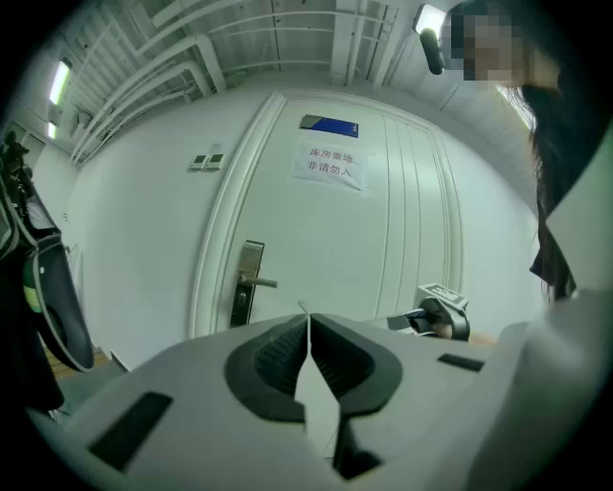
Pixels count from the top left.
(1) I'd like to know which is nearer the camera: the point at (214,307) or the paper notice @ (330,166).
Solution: Between the point at (214,307) and the paper notice @ (330,166), the lens is nearest to the point at (214,307).
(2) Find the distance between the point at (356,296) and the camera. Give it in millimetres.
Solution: The estimated depth of the point at (356,296) from the camera is 468 mm.
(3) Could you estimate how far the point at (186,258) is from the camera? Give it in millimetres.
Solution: The camera sees the point at (186,258) at a depth of 488 mm.
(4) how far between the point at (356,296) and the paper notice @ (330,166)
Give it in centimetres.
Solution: The distance from the point at (356,296) to the paper notice @ (330,166) is 51.1 cm.
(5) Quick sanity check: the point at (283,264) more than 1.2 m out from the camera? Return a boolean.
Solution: False
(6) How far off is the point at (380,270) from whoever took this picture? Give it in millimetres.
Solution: The point at (380,270) has a depth from the camera of 480 mm.
